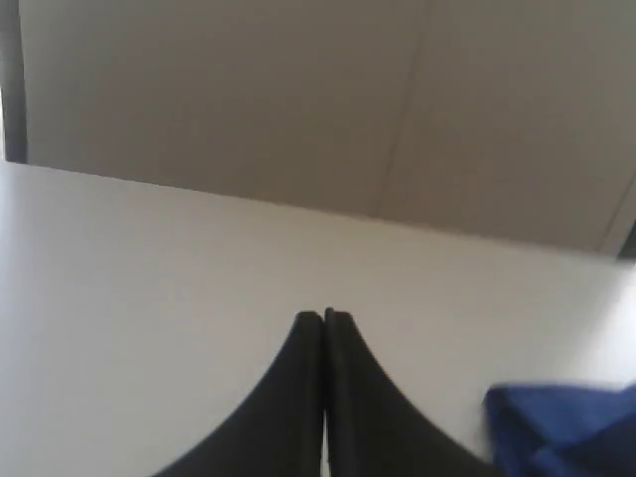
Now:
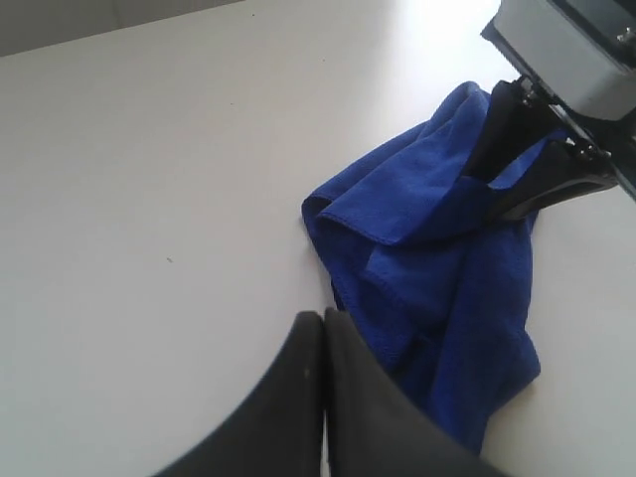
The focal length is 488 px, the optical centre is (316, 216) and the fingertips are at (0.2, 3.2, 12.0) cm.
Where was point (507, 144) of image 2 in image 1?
out of view
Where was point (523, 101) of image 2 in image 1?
out of view
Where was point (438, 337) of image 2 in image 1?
out of view
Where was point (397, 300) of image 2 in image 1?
out of view
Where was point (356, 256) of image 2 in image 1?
[526, 447]
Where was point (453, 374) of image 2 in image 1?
out of view
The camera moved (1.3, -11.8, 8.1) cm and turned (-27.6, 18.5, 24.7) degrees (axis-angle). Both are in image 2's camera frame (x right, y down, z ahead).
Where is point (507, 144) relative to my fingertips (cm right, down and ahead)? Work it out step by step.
Match in image 1: out of view, so can't triangulate
Depth by eye ≈ 29.8 cm
Right of the camera = (x - centre x) * depth / focal length = (507 - 316) * 29.8 / 488 = 11.7 cm
Down from the camera = (y - centre y) * depth / focal length = (144 - 216) * 29.8 / 488 = -4.4 cm
Offset = (right, down, depth) - fingertips = (11.7, -4.4, 29.8) - (0.2, 3.2, 12.0) = (11.5, -7.6, 17.8) cm
Between the fingers? no
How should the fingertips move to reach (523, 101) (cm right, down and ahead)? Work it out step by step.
Match in image 1: out of view, so can't triangulate
Depth by eye ≈ 27.4 cm
Right of the camera = (x - centre x) * depth / focal length = (523 - 316) * 27.4 / 488 = 11.6 cm
Down from the camera = (y - centre y) * depth / focal length = (101 - 216) * 27.4 / 488 = -6.5 cm
Offset = (right, down, depth) - fingertips = (11.6, -6.5, 27.4) - (0.2, 3.2, 12.0) = (11.4, -9.7, 15.4) cm
Between the fingers? no
